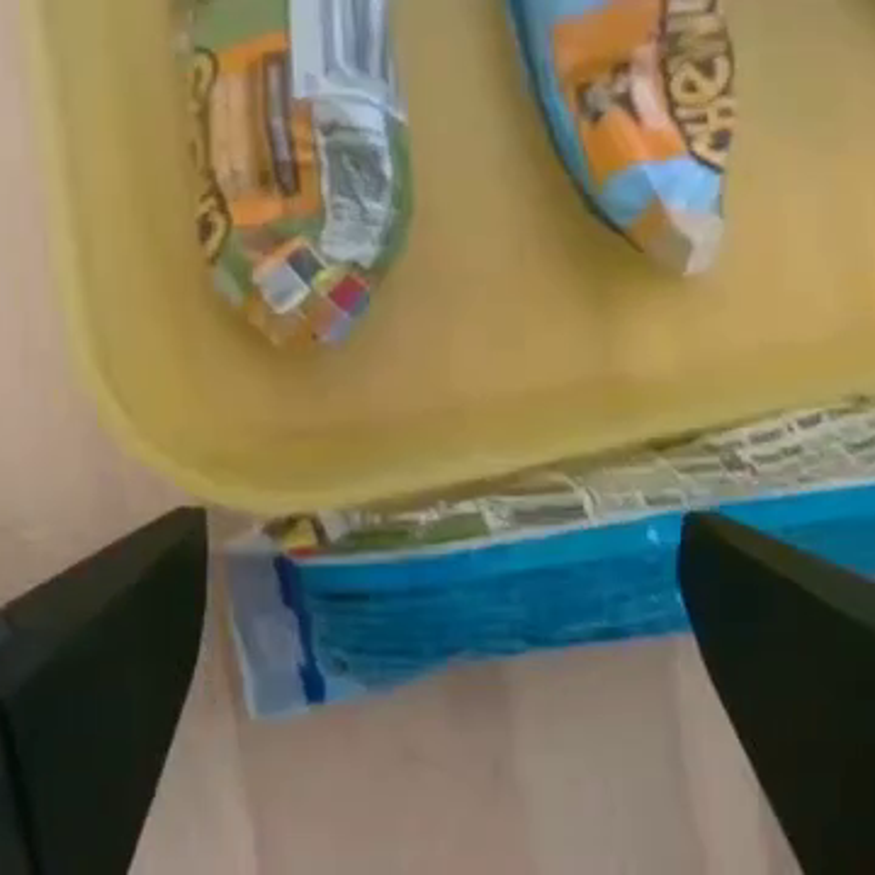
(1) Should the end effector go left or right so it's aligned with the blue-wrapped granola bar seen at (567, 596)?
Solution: Right.
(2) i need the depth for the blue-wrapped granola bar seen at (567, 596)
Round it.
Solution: 4 inches.
